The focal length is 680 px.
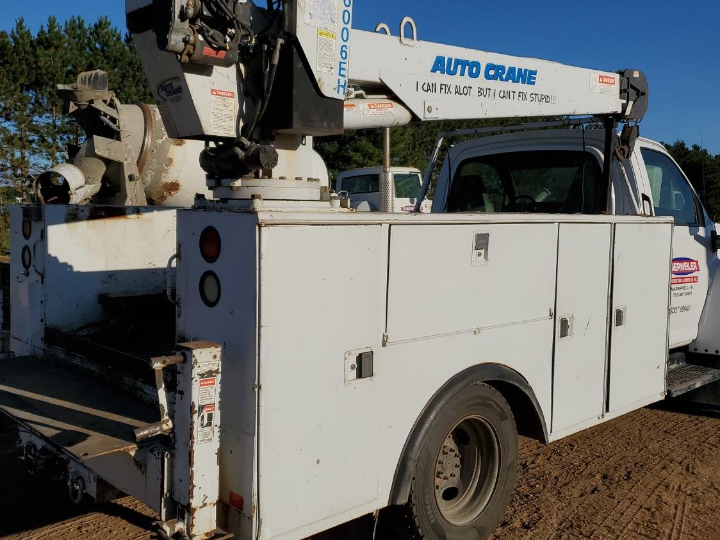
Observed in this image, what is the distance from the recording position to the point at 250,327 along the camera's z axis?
8.32 ft

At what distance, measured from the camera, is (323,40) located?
3.38 m

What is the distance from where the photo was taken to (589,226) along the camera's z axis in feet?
13.7

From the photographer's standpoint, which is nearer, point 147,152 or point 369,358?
point 369,358

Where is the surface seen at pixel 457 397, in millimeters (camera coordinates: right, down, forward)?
(477, 623, 3343)

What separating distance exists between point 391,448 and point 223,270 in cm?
111

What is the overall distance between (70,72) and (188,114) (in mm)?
26872

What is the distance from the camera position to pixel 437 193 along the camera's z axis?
624 cm

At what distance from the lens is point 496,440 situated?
369 centimetres

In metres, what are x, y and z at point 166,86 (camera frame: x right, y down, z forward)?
(-0.92, -0.87, 3.21)

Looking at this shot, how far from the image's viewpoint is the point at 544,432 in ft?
12.8

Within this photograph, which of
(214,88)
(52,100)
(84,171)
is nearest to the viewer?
(214,88)

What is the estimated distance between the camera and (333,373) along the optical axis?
9.10 feet

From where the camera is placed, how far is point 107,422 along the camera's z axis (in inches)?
120

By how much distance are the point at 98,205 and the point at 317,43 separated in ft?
6.54

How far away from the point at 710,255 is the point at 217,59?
4679 mm

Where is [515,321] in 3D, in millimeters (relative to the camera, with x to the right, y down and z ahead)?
(838, 275, 3677)

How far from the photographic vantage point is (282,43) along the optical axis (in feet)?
10.6

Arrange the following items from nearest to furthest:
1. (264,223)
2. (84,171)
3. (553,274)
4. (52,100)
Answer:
(264,223), (553,274), (84,171), (52,100)

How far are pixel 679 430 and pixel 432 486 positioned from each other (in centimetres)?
358

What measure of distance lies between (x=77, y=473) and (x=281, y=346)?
1.32 meters

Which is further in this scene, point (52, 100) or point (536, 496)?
point (52, 100)

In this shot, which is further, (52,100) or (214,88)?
(52,100)
